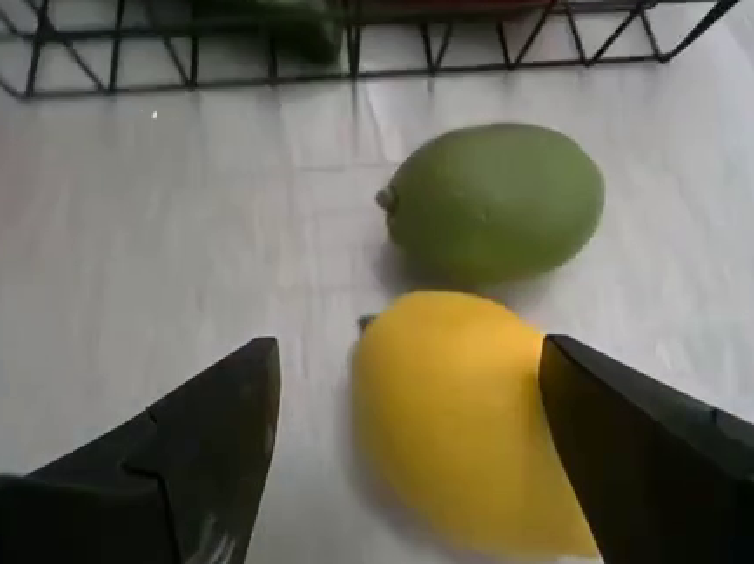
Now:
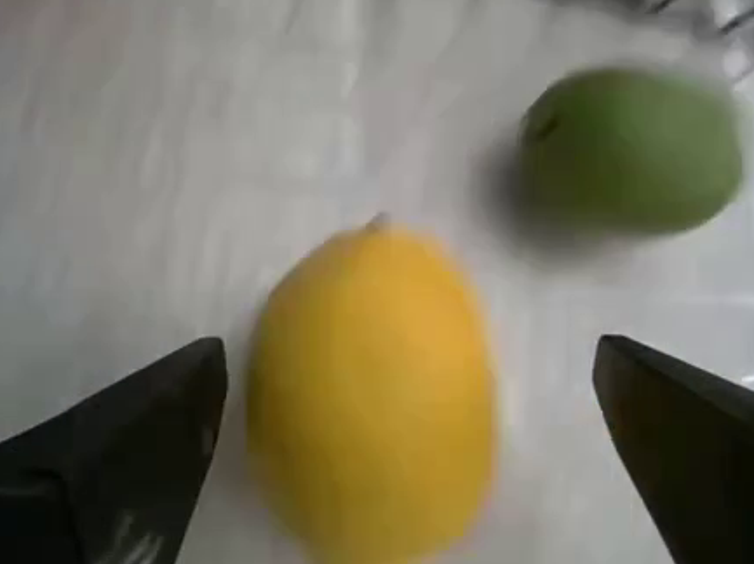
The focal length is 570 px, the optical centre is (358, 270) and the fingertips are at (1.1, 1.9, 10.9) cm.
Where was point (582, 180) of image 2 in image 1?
[443, 238]
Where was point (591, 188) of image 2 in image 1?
[454, 243]
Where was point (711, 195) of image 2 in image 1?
[569, 222]
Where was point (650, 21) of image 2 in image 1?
[522, 69]
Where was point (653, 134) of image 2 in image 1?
[487, 182]
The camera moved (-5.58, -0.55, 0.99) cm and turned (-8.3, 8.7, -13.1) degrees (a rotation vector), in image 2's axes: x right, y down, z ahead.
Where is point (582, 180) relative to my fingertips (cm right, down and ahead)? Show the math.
Same point in image 1: (443, 238)
Lens distortion: small
Without the rotation = (443, 238) rotated by (8.3, -8.7, 13.1) degrees = (372, 166)
Shift in x = 372 - 582 = -210 px
Pixels from centre = 372 - 358 = 14 px
Depth = (focal length * move right - pixels from centre * move ahead) / shift = (570 * (-5.58) - 14 * 0.99) / (-210) = (-3180.6 - 13.86) / (-210) = -3194.46 / (-210) = 15.2 cm
Right of the camera = (x - centre x) * depth / focal length = (582 - 358) * 15.2 / 570 = 6.0 cm
Down from the camera = (y - centre y) * depth / focal length = (180 - 270) * 15.2 / 570 = -2.4 cm
From the fingertips = (right, down, depth) - fingertips = (6.0, -2.4, 15.2) - (1.1, 1.9, 10.9) = (4.9, -4.3, 4.3) cm
Between the fingers? no
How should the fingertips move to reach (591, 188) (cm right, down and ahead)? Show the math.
Same point in image 1: (454, 243)
Lens distortion: small
Without the rotation = (454, 243) rotated by (8.3, -8.7, 13.1) degrees = (381, 173)
Shift in x = 381 - 591 = -210 px
Pixels from centre = 381 - 358 = 23 px
Depth = (focal length * move right - pixels from centre * move ahead) / shift = (570 * (-5.58) - 23 * 0.99) / (-210) = (-3180.6 - 22.77) / (-210) = -3203.37 / (-210) = 15.3 cm
Right of the camera = (x - centre x) * depth / focal length = (591 - 358) * 15.3 / 570 = 6.3 cm
Down from the camera = (y - centre y) * depth / focal length = (188 - 270) * 15.3 / 570 = -2.2 cm
From the fingertips = (right, down, depth) - fingertips = (6.3, -2.2, 15.3) - (1.1, 1.9, 10.9) = (5.2, -4.1, 4.4) cm
Between the fingers? no
